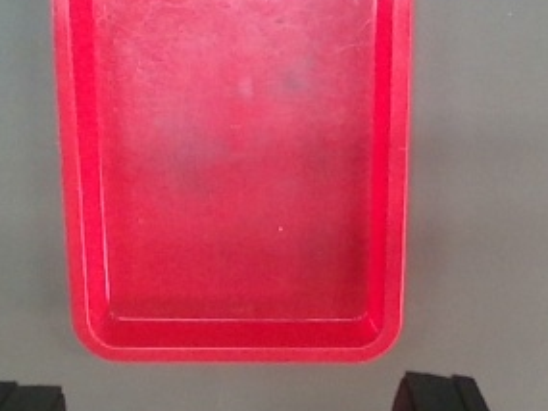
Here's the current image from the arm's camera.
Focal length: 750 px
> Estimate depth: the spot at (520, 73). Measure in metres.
around 0.574 metres
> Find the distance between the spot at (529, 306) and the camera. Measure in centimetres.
around 62.6 centimetres
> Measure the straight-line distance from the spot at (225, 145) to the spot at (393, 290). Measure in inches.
around 7.0 inches
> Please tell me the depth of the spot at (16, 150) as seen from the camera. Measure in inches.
around 23.6 inches
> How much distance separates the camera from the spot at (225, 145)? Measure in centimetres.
around 59.3 centimetres
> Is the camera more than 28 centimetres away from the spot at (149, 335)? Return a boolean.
true
